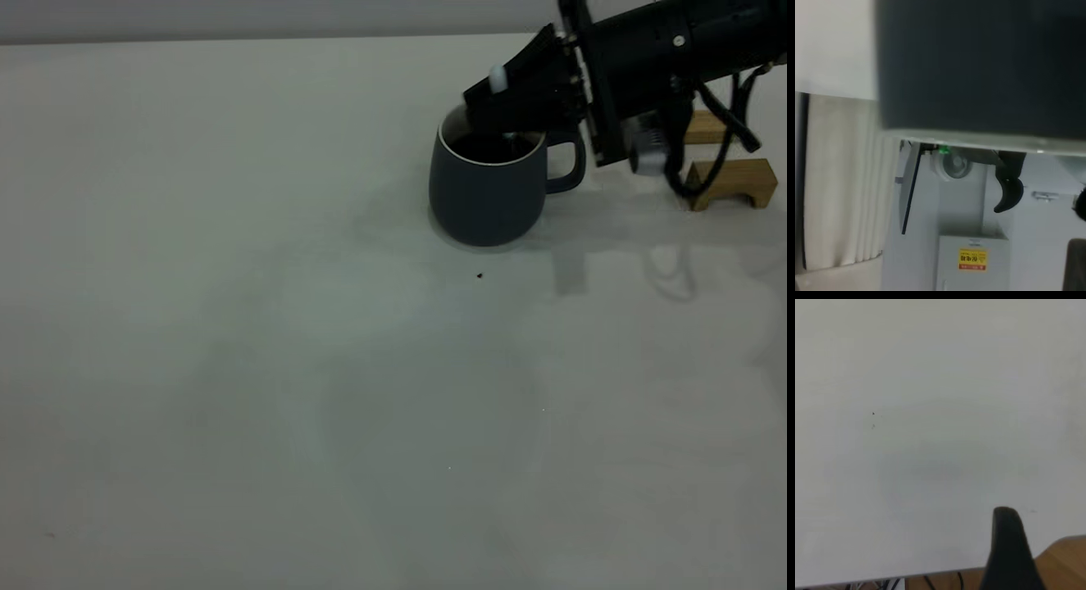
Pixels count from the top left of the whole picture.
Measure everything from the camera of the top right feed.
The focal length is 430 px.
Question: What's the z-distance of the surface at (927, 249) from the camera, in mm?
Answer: 3005

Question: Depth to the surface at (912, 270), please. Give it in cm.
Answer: 300.9

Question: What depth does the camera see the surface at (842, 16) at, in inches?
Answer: 11.8

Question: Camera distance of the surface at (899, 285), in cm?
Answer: 301.5

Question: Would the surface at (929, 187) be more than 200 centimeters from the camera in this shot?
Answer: yep

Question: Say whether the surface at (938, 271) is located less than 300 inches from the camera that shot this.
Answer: yep

